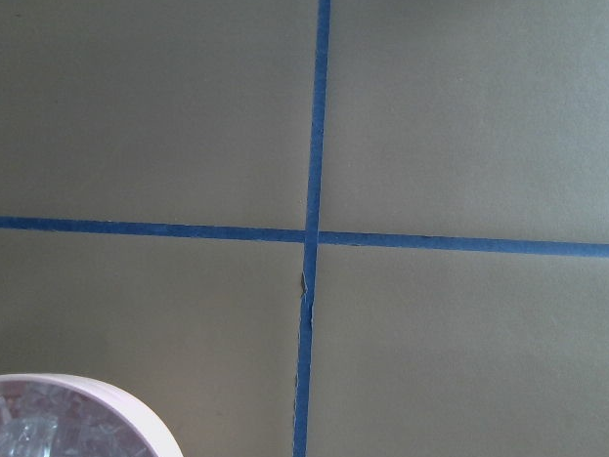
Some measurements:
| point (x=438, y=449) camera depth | 0.339 m. |
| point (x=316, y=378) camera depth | 0.348 m. |
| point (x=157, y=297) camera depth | 0.359 m. |
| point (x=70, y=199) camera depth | 0.371 m. |
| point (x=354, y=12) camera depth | 0.374 m. |
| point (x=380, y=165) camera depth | 0.360 m. |
